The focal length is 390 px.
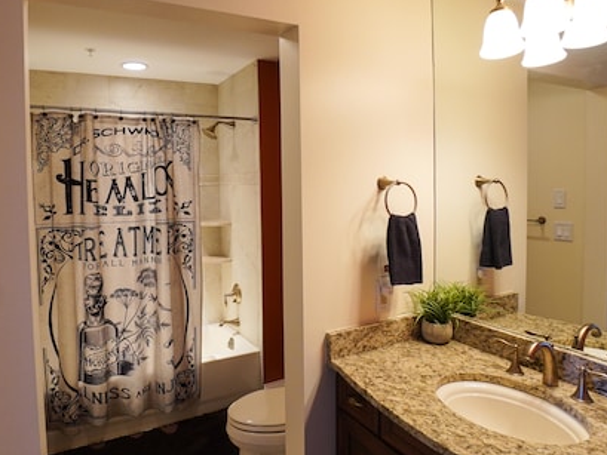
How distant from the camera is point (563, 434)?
4.11ft

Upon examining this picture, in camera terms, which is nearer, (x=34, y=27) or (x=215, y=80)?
(x=34, y=27)

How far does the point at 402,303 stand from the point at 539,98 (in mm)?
968

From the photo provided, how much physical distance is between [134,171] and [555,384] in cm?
228

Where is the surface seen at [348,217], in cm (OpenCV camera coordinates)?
(17, -5, 158)

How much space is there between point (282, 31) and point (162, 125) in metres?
1.27

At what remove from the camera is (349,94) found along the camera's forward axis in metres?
1.53

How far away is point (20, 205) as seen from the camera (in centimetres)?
100

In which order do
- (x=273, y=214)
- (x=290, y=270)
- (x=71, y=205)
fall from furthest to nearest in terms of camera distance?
(x=273, y=214) > (x=71, y=205) > (x=290, y=270)

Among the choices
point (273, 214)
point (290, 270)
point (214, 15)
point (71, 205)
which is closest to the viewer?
point (214, 15)

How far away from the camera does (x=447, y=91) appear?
1.75 m

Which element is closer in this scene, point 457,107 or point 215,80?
point 457,107

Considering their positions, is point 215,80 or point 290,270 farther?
point 215,80

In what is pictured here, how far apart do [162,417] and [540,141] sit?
2.72 metres

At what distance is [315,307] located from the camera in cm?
154

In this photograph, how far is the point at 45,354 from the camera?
2214mm

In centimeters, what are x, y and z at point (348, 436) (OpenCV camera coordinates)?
(16, 78, 153)

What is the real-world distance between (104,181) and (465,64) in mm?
2041

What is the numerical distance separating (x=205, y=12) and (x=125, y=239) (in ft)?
5.22

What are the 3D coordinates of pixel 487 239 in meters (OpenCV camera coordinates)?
(0.78, 0.04, 1.77)

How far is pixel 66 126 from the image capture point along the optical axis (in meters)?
2.12

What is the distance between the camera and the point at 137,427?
8.40 feet

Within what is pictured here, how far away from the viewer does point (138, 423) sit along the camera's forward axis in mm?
2567
